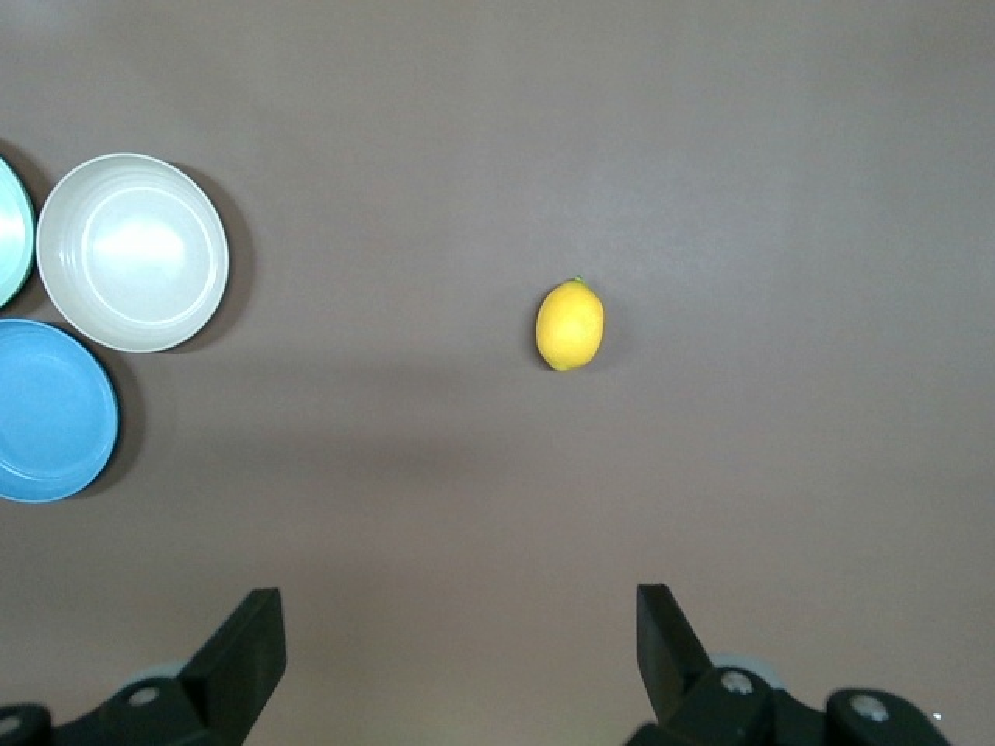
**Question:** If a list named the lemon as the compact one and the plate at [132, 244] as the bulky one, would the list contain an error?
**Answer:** no

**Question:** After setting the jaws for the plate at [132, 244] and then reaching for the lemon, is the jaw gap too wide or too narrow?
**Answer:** too wide

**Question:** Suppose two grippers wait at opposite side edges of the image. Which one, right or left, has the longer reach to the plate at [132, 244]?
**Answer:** right

